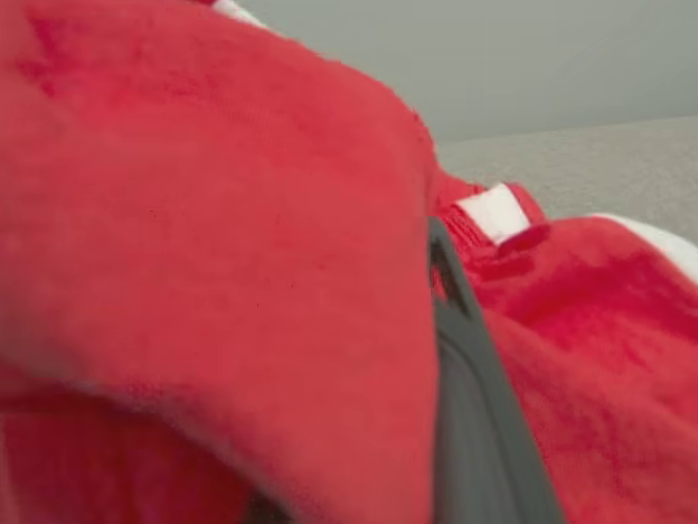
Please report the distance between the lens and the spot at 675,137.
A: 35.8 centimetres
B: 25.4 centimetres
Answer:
A
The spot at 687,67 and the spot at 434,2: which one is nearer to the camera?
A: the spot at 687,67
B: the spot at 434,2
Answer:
B
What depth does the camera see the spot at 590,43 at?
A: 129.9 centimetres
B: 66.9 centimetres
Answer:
B
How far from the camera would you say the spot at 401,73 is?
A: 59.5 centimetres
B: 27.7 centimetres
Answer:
A
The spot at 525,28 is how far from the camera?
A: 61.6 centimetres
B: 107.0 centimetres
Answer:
A
